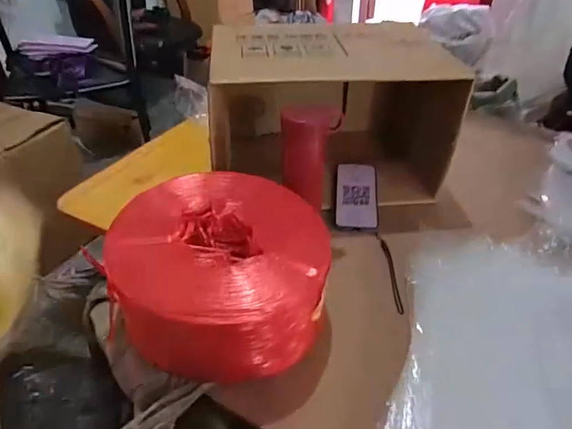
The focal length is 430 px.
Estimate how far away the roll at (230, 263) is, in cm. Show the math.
Edges: (102, 265), (331, 265)
Actual span ≈ 30.6 cm
Span in pixels = 331 − 102 = 229 px
Depth = focal length × actual span ÷ span in pixels = 430 × 30.6 ÷ 229 = 57.5 cm
